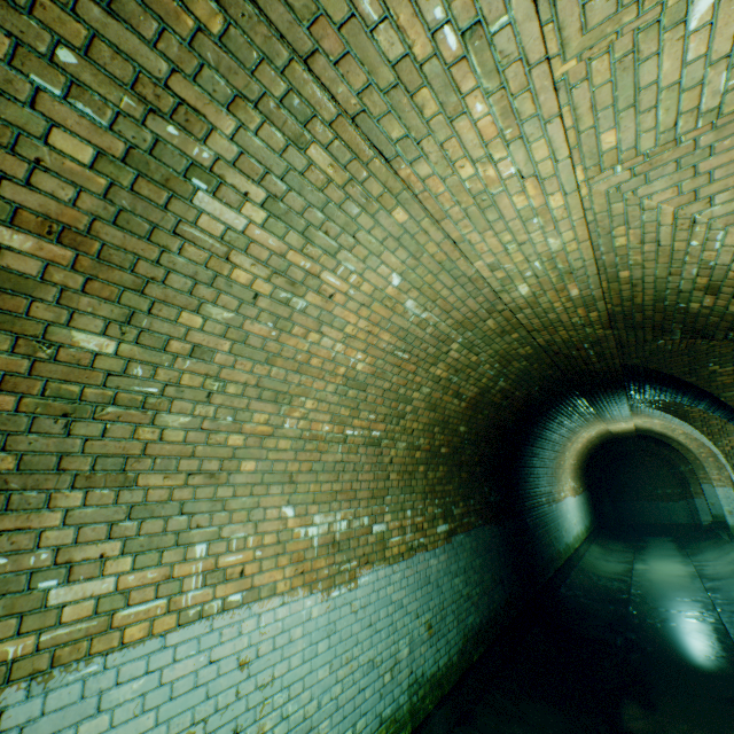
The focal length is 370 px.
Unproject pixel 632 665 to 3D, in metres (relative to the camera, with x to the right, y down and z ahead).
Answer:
(4.47, 5.03, 6.18)

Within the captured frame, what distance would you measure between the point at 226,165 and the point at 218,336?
3.33 ft

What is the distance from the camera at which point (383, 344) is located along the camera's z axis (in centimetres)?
352

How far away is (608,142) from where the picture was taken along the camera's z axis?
2.10m

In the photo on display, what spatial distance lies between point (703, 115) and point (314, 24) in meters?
2.10

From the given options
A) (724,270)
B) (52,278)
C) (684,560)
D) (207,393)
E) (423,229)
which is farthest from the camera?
(684,560)

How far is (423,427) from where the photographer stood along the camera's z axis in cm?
486

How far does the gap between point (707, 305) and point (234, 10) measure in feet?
14.7

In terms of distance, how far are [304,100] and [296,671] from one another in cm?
382

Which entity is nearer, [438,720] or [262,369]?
[262,369]

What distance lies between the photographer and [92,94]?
4.72 ft

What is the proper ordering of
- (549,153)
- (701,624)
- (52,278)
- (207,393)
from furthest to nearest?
(701,624) → (207,393) → (549,153) → (52,278)

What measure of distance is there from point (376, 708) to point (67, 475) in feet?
11.5

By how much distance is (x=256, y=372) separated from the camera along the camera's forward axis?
2697mm

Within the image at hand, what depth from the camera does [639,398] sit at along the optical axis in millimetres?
9141

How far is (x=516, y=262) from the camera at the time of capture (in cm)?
296

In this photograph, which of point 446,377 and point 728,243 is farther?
point 446,377

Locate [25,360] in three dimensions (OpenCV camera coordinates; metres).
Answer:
(-1.62, -0.03, 1.74)

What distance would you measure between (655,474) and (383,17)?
23.7 metres

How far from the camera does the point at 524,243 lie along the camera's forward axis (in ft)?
9.00

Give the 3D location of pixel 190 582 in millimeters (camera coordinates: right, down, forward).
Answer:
(-1144, 1397, 2385)

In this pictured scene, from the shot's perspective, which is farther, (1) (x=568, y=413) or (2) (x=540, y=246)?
(1) (x=568, y=413)

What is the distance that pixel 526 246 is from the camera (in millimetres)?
2771
